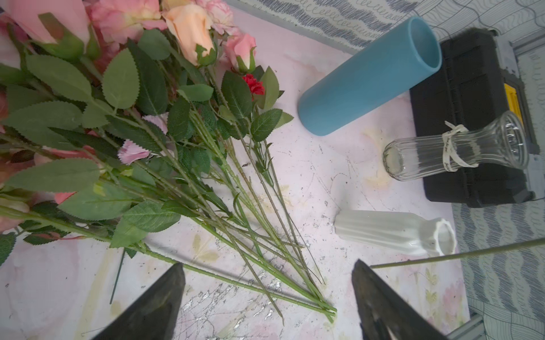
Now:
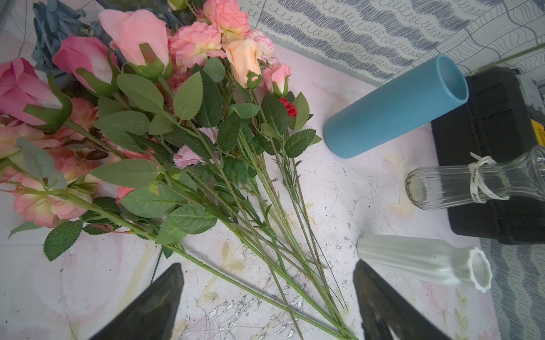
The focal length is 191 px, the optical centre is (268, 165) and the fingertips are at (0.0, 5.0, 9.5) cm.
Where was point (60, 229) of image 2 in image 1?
out of view
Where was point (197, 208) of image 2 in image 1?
[156, 204]
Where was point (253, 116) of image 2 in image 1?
[208, 98]
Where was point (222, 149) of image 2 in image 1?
[175, 139]
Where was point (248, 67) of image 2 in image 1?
[195, 40]
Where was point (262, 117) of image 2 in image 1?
[222, 98]
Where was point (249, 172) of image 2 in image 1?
[215, 160]
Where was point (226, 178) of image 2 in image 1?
[183, 170]
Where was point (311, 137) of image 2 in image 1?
[277, 118]
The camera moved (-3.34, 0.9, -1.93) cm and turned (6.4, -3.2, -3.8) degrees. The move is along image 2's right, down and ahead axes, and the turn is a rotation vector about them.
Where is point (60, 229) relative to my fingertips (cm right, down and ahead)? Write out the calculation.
Match in image 1: out of view, so can't triangulate
Estimated depth ~ 19.8 cm
Right of the camera ~ -21.6 cm
Down from the camera ~ 6.3 cm
Offset = (right, down, depth) - fingertips = (-21.6, 6.3, 19.8) - (0.0, 5.0, 9.5) = (-21.6, 1.3, 10.3) cm
Between the fingers? no
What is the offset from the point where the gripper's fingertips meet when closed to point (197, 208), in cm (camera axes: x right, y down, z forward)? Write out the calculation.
Match in image 1: (156, 204)
Lens distortion: small
Without the rotation = (156, 204) rotated by (-6.4, 3.2, 3.8) degrees = (164, 218)
Disparity in x = 164 - 197 = -33 px
Pixels from centre = 164 - 268 = -104 px
Depth = (focal length * move right - pixels from centre * move ahead) / disparity = (191 * (-3.34) - (-104) * (-1.93)) / (-33) = (-637.94 - 200.72) / (-33) = -838.66 / (-33) = 25.4 cm
Right of the camera ~ -9.4 cm
Down from the camera ~ 5.3 cm
Offset = (right, down, depth) - fingertips = (-9.4, 5.3, 25.4) - (0.0, 5.0, 9.5) = (-9.4, 0.3, 15.9) cm
Between the fingers? no
